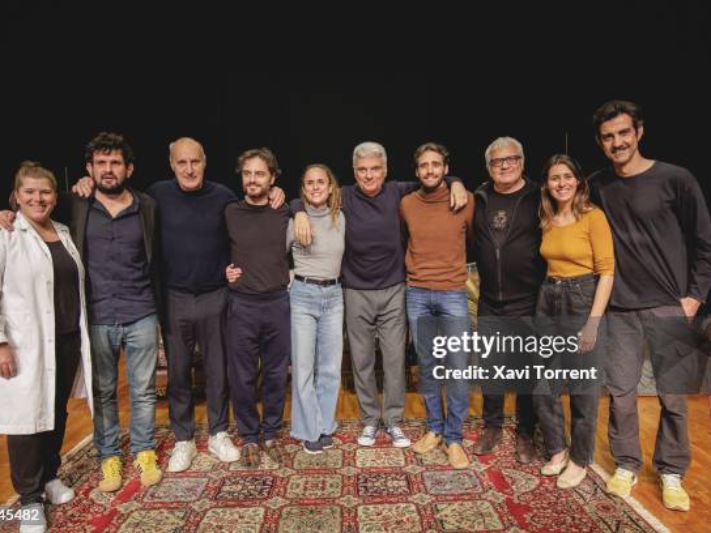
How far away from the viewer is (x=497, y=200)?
2.65 metres

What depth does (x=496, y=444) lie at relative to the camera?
289cm

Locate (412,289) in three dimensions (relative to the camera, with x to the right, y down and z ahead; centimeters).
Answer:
(31, 13, 278)

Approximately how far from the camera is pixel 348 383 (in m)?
4.18

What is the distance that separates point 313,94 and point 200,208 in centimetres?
371

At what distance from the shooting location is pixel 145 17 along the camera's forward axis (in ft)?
15.6

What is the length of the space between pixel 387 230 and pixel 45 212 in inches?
64.1

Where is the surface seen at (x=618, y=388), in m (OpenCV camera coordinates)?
(1.22, 0.57, 2.38)

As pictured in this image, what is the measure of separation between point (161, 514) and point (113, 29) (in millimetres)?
4477

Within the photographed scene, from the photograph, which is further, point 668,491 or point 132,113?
point 132,113

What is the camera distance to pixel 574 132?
19.1ft

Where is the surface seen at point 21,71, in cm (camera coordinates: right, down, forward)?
(-341, -199, 510)

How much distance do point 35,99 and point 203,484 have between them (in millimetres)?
4849

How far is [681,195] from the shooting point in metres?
2.29

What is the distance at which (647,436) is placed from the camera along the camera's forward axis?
3122mm

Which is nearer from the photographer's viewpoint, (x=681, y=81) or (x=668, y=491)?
(x=668, y=491)

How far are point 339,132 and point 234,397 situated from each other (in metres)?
4.22

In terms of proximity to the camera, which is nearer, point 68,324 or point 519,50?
point 68,324

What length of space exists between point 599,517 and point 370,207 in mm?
1803

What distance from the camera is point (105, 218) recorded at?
7.89ft

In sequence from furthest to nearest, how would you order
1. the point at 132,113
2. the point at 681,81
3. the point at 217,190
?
the point at 132,113
the point at 681,81
the point at 217,190

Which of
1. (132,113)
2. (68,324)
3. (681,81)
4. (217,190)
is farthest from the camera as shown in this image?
(132,113)

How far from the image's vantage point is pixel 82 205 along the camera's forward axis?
2.39 meters
